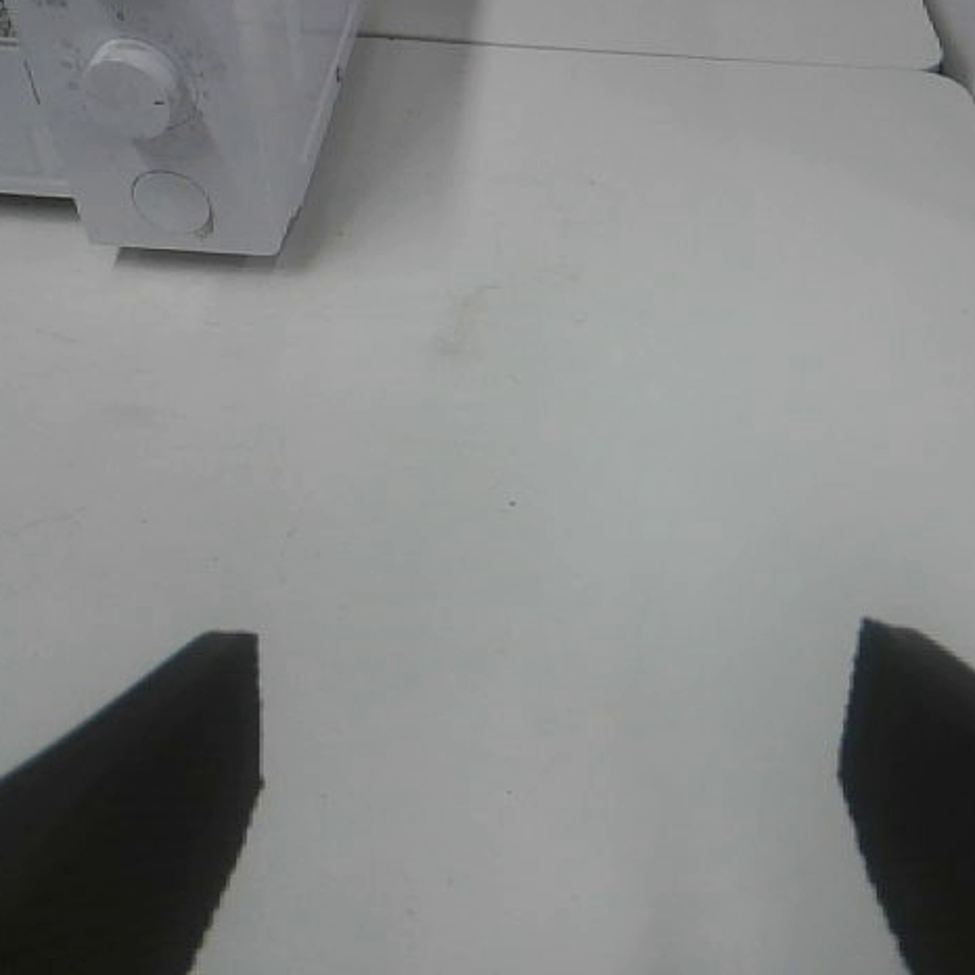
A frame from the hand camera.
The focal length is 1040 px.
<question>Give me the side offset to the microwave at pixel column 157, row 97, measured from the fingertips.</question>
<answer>For the microwave at pixel column 157, row 97: 0.155 metres to the left.</answer>
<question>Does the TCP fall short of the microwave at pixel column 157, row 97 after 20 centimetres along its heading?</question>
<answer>Yes.</answer>
